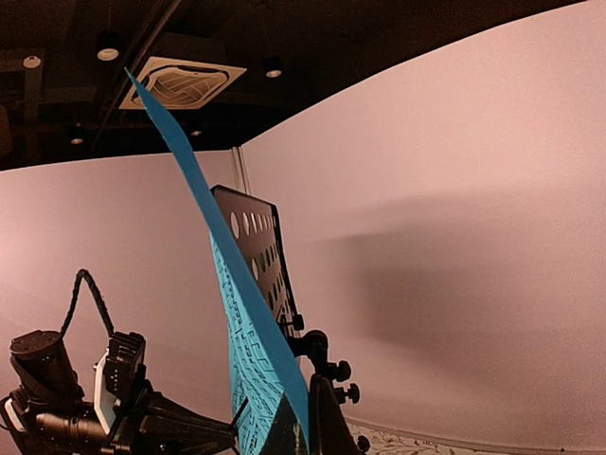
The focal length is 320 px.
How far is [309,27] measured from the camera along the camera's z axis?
2614 mm

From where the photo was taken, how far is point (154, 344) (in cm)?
77.5

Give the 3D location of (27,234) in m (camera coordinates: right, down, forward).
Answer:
(-0.657, 0.021, 0.572)

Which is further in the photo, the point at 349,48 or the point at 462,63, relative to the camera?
the point at 349,48

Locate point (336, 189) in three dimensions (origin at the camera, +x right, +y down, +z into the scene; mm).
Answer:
(80, -91, 800)

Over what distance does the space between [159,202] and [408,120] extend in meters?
0.673

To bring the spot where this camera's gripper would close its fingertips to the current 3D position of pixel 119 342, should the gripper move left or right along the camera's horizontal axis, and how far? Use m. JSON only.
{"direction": "left", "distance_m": 0.139}

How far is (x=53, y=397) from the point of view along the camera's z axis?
20.3cm

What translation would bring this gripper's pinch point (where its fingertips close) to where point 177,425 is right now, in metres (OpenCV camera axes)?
(-0.107, 0.113, 0.126)

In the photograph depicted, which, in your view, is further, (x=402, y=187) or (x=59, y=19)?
(x=59, y=19)

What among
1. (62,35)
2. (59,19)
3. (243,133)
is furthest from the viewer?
(243,133)

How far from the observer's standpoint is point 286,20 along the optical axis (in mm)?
2448

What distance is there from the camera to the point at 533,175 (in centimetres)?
48.1

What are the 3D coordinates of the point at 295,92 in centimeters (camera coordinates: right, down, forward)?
(-10.1, -154.3, 353.2)

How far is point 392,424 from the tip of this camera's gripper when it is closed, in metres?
0.915

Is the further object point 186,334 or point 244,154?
point 244,154

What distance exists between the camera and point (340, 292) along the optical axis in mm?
852

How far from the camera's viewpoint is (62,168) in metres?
0.648

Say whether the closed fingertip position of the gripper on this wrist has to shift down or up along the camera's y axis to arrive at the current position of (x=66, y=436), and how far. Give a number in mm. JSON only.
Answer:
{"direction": "down", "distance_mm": 142}

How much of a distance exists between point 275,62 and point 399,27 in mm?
1277

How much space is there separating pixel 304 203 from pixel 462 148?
0.451 meters

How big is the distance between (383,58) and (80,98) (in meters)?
2.962

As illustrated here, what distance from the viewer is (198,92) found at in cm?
268.5

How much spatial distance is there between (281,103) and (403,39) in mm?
1598

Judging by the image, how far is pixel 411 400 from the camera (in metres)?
0.745

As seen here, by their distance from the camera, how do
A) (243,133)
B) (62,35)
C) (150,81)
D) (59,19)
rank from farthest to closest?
(243,133) > (150,81) > (62,35) > (59,19)

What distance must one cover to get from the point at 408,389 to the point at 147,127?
349.3 cm
